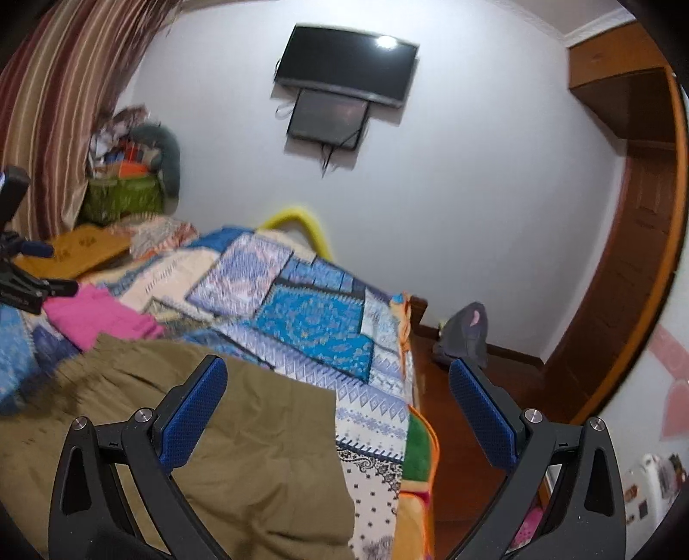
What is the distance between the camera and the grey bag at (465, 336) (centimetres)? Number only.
143
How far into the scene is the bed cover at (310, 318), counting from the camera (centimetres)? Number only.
56
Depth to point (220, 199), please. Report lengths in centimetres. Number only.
161
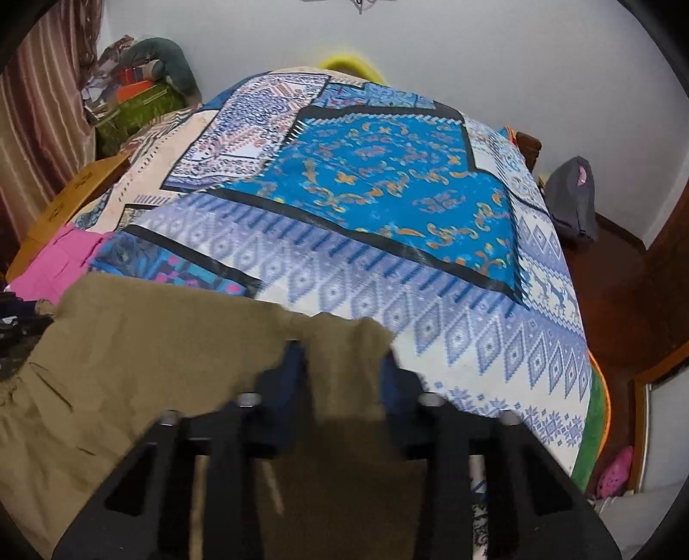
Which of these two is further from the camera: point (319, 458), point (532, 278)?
point (532, 278)
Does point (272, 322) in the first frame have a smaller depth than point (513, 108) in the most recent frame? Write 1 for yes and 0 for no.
1
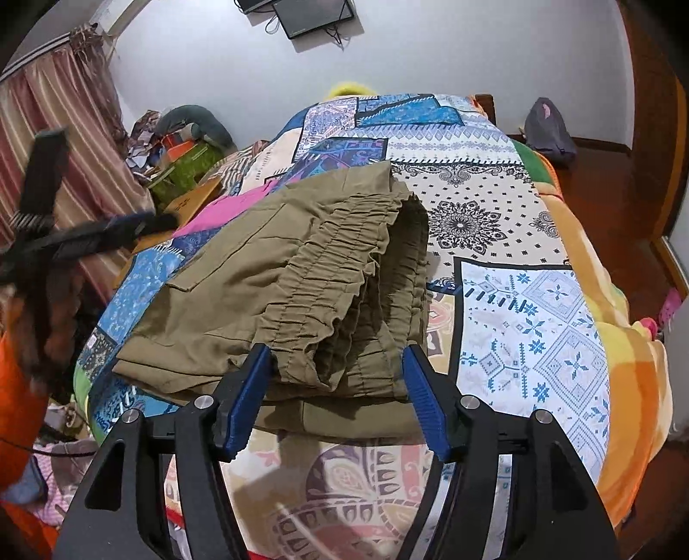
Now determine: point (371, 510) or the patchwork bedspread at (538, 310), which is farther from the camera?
patchwork bedspread at (538, 310)
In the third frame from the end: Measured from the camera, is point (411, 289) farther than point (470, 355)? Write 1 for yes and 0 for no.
1
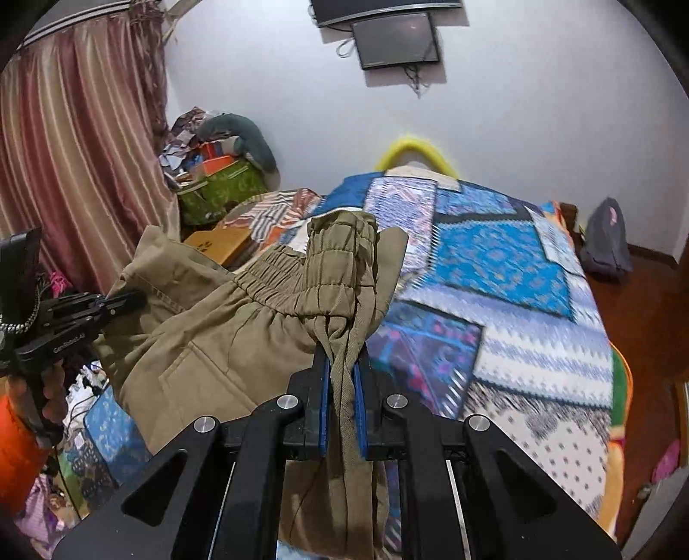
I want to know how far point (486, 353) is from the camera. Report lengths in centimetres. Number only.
27
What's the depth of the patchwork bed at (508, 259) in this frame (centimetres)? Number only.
37
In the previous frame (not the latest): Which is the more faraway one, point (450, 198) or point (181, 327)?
point (450, 198)
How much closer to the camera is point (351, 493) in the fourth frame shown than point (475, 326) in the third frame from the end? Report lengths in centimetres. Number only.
7
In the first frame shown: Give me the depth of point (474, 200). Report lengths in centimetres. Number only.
138
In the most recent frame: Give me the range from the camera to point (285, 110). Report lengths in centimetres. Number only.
135
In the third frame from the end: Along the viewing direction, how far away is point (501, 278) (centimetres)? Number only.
17
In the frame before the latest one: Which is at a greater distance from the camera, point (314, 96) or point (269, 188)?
point (314, 96)
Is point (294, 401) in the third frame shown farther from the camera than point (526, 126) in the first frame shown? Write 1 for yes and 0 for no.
0
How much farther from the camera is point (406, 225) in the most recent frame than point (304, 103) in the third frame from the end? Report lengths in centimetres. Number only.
14
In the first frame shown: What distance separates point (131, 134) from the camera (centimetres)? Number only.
124
